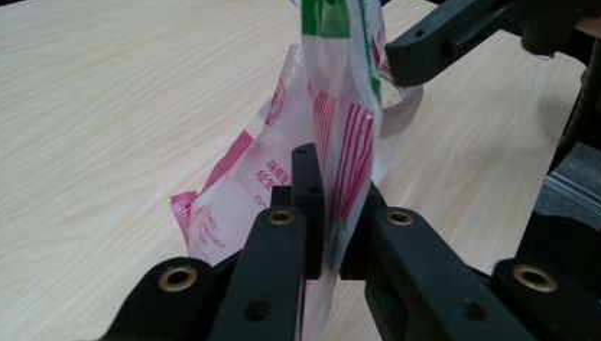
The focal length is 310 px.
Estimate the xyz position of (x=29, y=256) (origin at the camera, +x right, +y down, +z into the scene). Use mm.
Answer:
(-174, 55, 200)

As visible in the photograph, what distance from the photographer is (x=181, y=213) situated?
224 millimetres

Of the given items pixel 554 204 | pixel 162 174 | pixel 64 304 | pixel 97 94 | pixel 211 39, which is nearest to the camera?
pixel 64 304

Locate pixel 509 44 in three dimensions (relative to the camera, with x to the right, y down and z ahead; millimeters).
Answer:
(295, -179, 440)

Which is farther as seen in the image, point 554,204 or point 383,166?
point 554,204

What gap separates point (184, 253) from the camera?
21.0cm

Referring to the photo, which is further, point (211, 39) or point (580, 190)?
point (580, 190)

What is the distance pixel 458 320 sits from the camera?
0.048 meters

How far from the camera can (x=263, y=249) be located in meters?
0.065

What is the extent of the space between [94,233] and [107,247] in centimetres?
1.6

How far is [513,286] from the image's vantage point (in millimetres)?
55

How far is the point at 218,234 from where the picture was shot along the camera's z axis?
0.140m

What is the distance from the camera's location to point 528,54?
1.402 ft

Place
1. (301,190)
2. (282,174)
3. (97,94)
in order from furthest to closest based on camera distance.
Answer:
(97,94) → (282,174) → (301,190)

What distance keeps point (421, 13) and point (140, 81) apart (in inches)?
16.00

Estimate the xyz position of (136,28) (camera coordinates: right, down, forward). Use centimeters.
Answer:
(-19.9, -17.3, 37.8)

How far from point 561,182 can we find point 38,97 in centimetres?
148.9

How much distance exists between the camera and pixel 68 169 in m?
0.244

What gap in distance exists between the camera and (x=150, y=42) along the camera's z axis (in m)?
0.362

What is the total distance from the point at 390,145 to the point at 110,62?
304mm

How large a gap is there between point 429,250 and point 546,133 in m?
0.351

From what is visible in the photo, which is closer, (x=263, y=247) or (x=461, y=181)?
(x=263, y=247)

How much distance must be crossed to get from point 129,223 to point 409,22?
17.36 inches
